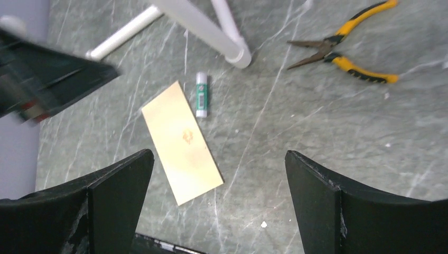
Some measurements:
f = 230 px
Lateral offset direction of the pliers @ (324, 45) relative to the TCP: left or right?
The pliers @ (324, 45)? right.
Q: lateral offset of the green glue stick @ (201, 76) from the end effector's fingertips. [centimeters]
I'd say 4.4 centimeters to the left.
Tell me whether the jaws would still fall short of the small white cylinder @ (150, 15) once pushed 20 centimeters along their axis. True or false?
True.
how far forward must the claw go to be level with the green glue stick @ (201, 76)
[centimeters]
Roughly 25.8 centimeters ahead of the tips.
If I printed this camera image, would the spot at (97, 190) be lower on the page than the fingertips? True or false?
True.
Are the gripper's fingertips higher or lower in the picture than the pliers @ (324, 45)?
The gripper's fingertips are lower in the picture.
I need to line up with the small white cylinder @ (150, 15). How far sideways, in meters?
Roughly 0.162 meters to the left.
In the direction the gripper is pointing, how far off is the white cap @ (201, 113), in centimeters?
Something like 20.4 centimeters.
